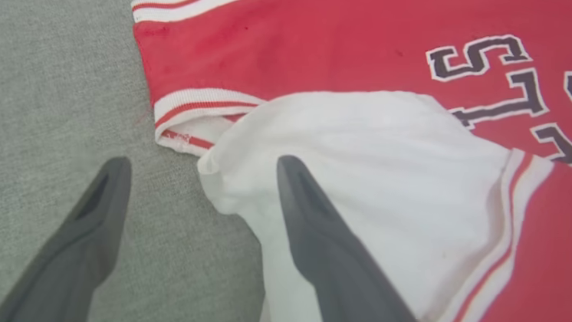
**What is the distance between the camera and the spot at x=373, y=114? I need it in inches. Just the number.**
7

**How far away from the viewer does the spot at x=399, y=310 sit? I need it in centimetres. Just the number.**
7

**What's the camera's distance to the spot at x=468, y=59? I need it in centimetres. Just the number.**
23

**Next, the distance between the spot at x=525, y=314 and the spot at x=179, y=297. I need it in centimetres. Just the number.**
14

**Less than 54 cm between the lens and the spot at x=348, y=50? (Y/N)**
Y

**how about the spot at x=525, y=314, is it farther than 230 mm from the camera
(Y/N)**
N

